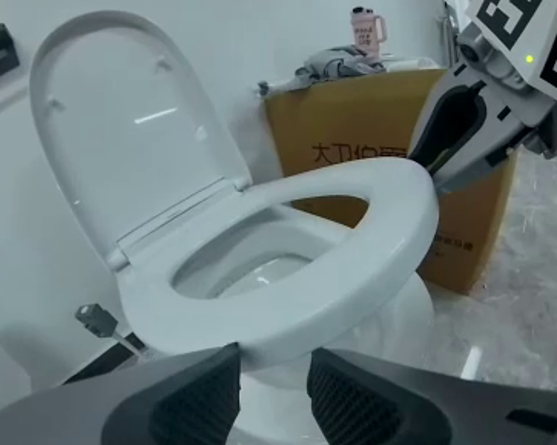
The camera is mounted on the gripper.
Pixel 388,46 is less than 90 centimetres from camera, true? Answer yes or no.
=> no
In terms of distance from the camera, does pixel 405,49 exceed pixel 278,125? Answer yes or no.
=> yes
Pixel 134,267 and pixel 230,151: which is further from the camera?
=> pixel 230,151
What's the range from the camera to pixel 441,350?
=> about 51.5 centimetres
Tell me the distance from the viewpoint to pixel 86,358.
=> about 61.1 centimetres
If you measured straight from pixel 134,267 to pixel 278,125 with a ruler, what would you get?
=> about 72.6 centimetres
